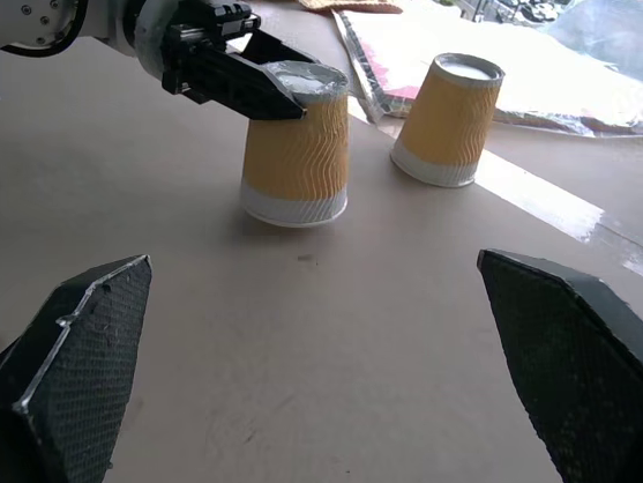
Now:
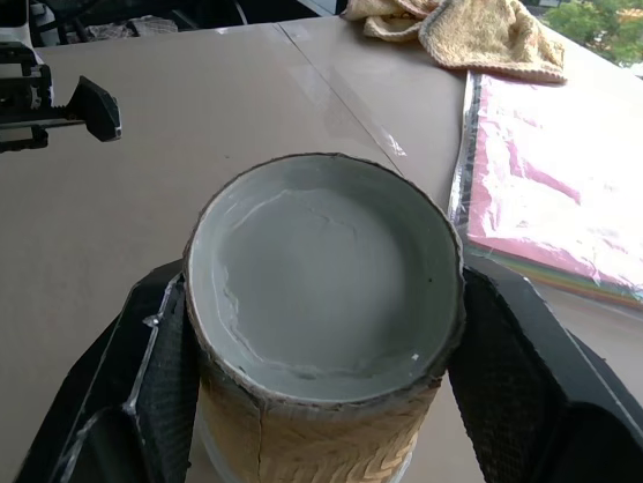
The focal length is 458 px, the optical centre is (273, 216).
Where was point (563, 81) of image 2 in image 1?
[402, 11]
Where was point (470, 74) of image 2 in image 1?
[334, 11]
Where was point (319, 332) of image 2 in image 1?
out of view
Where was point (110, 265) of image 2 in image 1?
[104, 146]
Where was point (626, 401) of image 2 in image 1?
on the gripper
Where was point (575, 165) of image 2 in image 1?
[433, 51]
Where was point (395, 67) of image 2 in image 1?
[274, 11]
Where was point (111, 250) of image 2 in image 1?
[98, 137]
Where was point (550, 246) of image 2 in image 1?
hidden
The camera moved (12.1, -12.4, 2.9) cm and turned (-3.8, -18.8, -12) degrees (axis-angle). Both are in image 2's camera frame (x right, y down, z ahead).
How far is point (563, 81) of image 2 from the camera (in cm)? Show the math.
Match in image 1: (402, 11)
Lens distortion: small
Without the rotation = (402, 11) rotated by (3.8, 18.8, 12) degrees = (653, -14)
Disparity in y = -14 - 81 = -95 px
Pixels from centre = -14 - 216 = -230 px
Depth = (focal length * move down - pixels from centre * move ahead) / disparity = (458 * (-12.4) - (-230) * 2.9) / (-95) = (-5679.2 - (-667)) / (-95) = -5012.2 / (-95) = 52.8 cm
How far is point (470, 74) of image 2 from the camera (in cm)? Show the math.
Match in image 1: (334, 11)
Lens distortion: small
Without the rotation = (334, 11) rotated by (3.8, 18.8, 12) degrees = (559, -18)
Disparity in y = -18 - 74 = -92 px
Pixels from centre = -18 - 216 = -234 px
Depth = (focal length * move down - pixels from centre * move ahead) / disparity = (458 * (-12.4) - (-234) * 2.9) / (-92) = (-5679.2 - (-678.6)) / (-92) = -5000.6 / (-92) = 54.4 cm
